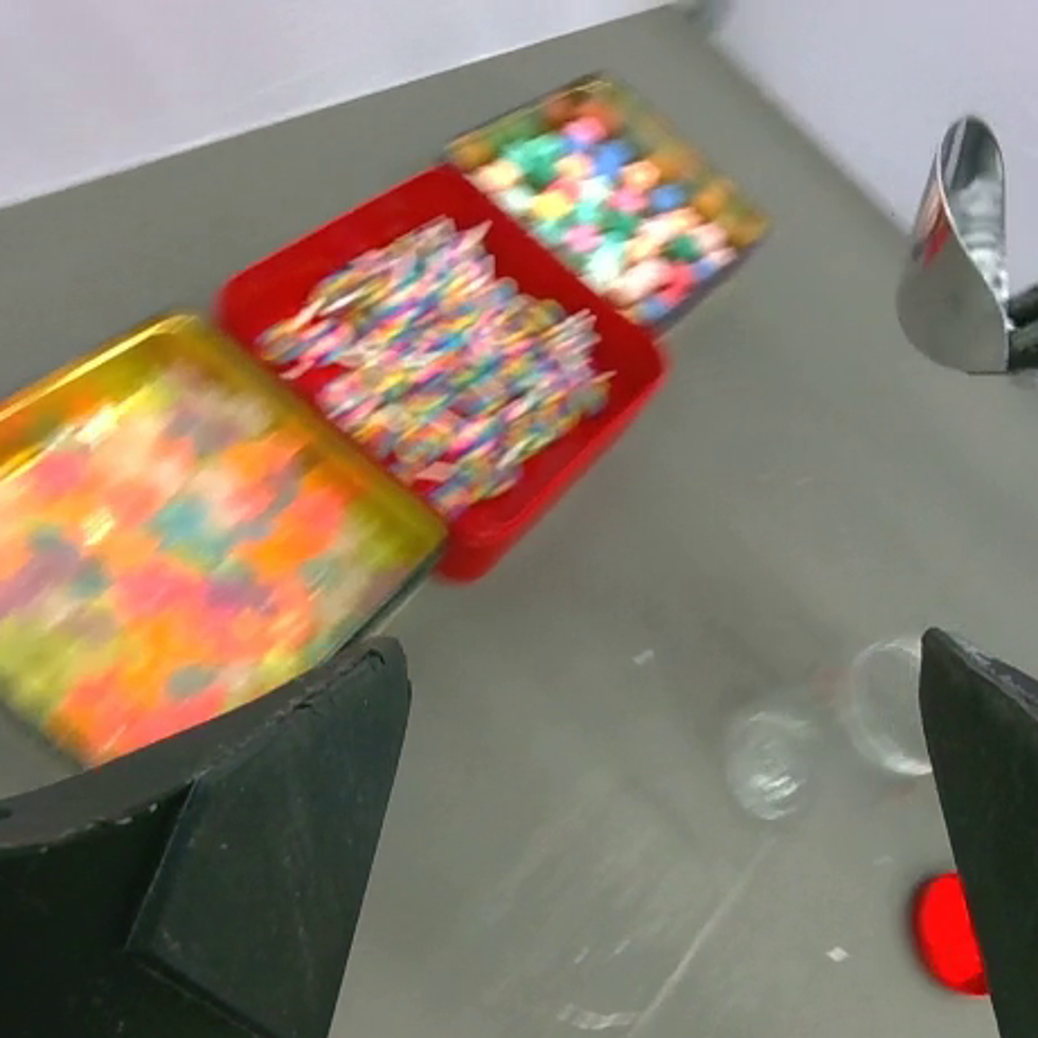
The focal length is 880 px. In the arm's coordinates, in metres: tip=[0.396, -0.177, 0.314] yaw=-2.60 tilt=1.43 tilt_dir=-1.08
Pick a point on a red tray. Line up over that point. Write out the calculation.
Red tray: pixel (269, 291)
Spot straight below the gripper: (404, 909)
Error right in the picture ≈ -0.122 m
Error up in the picture ≈ 0.284 m
Picture right, in the arm's axes = (cos(yaw), sin(yaw)) = (cos(-2.60), sin(-2.60)) = (-0.857, -0.516)
Picture up, in the arm's axes = (-sin(yaw), cos(yaw)) = (0.516, -0.857)
Move = error right * picture right + error up * picture up = -0.122 * (-0.857, -0.516) + 0.284 * (0.516, -0.857) = (0.251, -0.180) m
Goal = tip + move = (0.396, -0.177) + (0.251, -0.180) = (0.647, -0.357) m
Distance to move = sqrt(0.251^2 + (-0.180)^2) = 0.309 m
Already lined up (within 0.02 m)? 0.309 >= 0.02, so no
